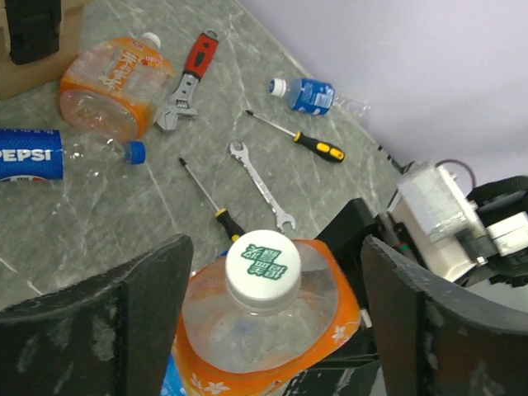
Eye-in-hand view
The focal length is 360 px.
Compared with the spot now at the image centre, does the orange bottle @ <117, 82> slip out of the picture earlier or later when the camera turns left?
Later
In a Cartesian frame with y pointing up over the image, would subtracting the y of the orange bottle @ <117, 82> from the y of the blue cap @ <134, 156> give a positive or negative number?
Negative
